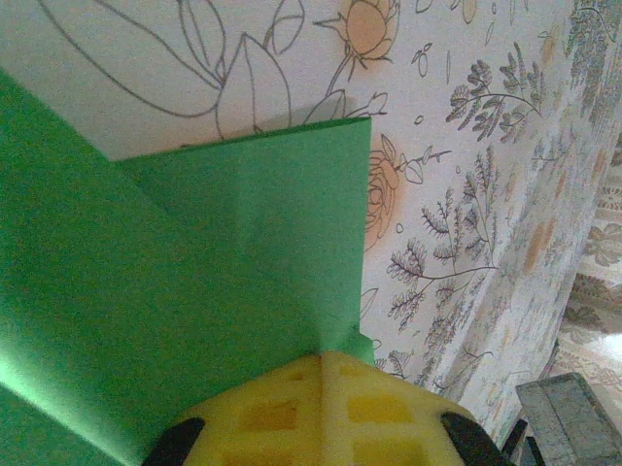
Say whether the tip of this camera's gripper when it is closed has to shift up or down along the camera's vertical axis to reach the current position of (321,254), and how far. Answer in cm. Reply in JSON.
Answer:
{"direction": "up", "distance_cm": 3.0}

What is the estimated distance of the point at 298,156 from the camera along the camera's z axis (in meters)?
0.071

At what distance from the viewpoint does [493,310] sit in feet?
0.721

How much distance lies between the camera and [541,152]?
21.0 centimetres

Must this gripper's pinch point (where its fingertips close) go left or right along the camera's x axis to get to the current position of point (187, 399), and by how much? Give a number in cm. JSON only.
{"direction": "left", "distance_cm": 2.4}

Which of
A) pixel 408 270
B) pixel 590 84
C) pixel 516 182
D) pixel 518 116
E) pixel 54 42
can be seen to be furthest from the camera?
pixel 590 84

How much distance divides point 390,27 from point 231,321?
7.0 cm

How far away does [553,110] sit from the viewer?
204 millimetres

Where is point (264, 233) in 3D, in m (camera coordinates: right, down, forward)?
(-0.009, 0.000, 0.070)

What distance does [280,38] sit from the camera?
0.201 ft

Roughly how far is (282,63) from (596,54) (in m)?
0.283

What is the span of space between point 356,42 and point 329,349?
0.232 feet

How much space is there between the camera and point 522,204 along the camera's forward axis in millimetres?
206

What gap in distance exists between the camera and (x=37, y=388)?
0.049 metres

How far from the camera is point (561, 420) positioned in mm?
122

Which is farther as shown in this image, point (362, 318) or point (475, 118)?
point (475, 118)

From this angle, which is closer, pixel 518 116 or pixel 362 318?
pixel 362 318

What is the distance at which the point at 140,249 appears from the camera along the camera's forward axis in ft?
0.177

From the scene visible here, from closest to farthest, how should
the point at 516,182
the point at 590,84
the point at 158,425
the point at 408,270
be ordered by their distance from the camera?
the point at 158,425 < the point at 408,270 < the point at 516,182 < the point at 590,84

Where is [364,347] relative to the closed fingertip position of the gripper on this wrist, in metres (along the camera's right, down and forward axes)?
(0.012, -0.003, 0.011)

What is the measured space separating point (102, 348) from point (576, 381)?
149mm

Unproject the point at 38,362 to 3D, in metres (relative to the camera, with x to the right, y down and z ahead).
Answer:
(-0.035, 0.016, 0.048)

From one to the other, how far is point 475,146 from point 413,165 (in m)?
0.045

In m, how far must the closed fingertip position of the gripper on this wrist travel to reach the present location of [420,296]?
0.054

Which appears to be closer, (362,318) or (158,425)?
(158,425)

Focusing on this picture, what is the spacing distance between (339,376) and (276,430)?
0.77 inches

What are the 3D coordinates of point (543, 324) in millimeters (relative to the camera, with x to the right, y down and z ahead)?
(257, 102, 421)
